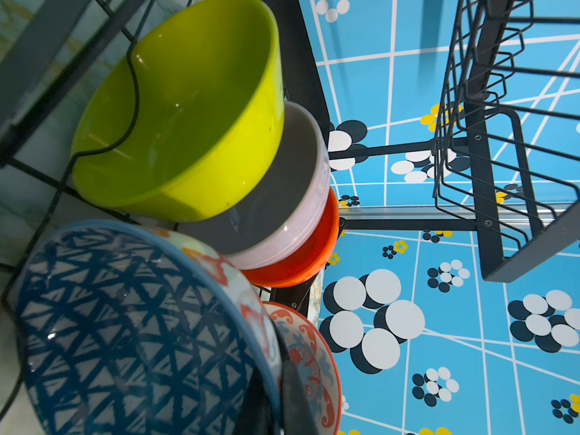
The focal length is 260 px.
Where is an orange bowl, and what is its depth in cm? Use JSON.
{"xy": [304, 259], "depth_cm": 21.3}
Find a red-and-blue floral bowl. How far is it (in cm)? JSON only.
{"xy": [312, 365], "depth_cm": 21.7}
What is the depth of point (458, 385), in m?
0.48
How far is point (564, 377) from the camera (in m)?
0.43
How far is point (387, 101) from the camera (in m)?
0.40
